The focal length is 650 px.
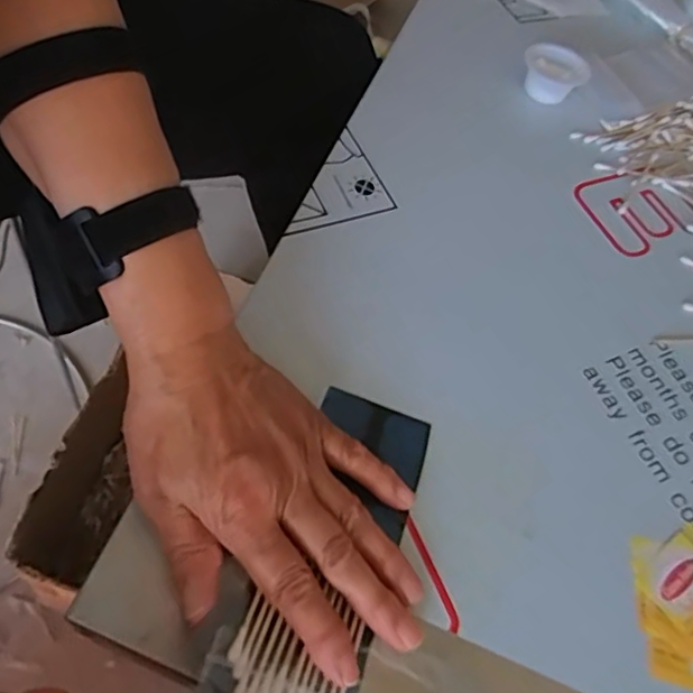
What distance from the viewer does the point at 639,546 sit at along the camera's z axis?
0.355 m

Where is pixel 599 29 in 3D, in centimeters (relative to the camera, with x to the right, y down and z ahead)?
(24.3, -30.7, 58.4)

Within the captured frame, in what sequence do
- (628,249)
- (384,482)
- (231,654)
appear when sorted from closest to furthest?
(231,654) → (384,482) → (628,249)

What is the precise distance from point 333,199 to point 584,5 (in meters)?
0.375

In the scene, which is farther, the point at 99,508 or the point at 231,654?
the point at 99,508

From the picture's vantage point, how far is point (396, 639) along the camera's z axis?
1.003ft

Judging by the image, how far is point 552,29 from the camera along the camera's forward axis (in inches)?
22.69

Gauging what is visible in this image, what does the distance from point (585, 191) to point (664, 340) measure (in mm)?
126

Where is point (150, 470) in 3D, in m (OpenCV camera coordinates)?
(-0.086, 0.050, 0.299)

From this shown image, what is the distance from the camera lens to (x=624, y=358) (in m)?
0.409

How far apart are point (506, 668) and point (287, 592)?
104 millimetres

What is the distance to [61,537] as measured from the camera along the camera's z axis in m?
0.702

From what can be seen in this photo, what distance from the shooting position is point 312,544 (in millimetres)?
306

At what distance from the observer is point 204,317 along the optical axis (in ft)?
1.002

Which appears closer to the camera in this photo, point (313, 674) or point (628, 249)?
point (313, 674)

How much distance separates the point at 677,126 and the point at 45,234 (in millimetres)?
483

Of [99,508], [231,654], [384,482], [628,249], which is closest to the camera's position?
[231,654]

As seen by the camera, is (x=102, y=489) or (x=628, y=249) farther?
(x=102, y=489)

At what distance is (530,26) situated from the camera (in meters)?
0.576

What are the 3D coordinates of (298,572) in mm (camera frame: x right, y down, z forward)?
(-20, 92, 300)

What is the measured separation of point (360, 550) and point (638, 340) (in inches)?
8.84

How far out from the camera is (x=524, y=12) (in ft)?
1.922

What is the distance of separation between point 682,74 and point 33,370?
2.549 feet
